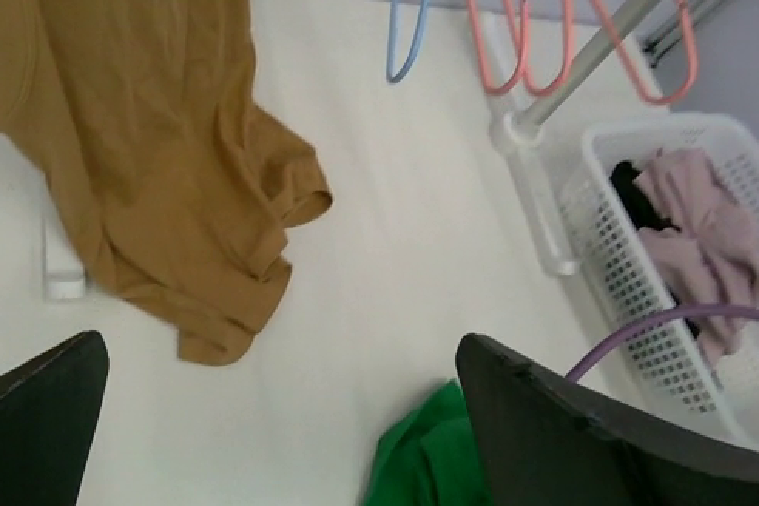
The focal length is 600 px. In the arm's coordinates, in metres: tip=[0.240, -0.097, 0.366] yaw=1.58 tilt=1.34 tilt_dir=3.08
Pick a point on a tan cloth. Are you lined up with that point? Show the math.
Tan cloth: pixel (105, 53)
Where the gripper would land, going straight down: (157, 495)
Error right in the image: about -0.079 m
Error up in the image: about 0.258 m
Image right, in the arm's axes = (cos(yaw), sin(yaw)) = (cos(1.58), sin(1.58)) = (-0.009, 1.000)
Image up, in the arm's axes = (-sin(yaw), cos(yaw)) = (-1.000, -0.009)
Move = error right * image right + error up * image up = -0.079 * (-0.009, 1.000) + 0.258 * (-1.000, -0.009) = (-0.257, -0.081) m
Goal = tip + move = (0.240, -0.097) + (-0.257, -0.081) = (-0.017, -0.178) m
Length of the move = sqrt((-0.257)^2 + (-0.081)^2) = 0.269 m
Lined up (within 0.02 m)? 0.269 >= 0.02, so no
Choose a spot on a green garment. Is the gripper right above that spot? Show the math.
Green garment: pixel (428, 502)
Where the gripper would land, going straight down: (157, 495)
Error right in the image: about 0.213 m
Error up in the image: about 0.000 m
Image right, in the arm's axes = (cos(yaw), sin(yaw)) = (cos(1.58), sin(1.58)) = (-0.009, 1.000)
Image up, in the arm's axes = (-sin(yaw), cos(yaw)) = (-1.000, -0.009)
Move = error right * image right + error up * image up = 0.213 * (-0.009, 1.000) + 0.000 * (-1.000, -0.009) = (-0.002, 0.213) m
Goal = tip + move = (0.240, -0.097) + (-0.002, 0.213) = (0.238, 0.116) m
Length of the move = sqrt((-0.002)^2 + 0.213^2) = 0.213 m
Lined up (within 0.02 m)? 0.213 >= 0.02, so no
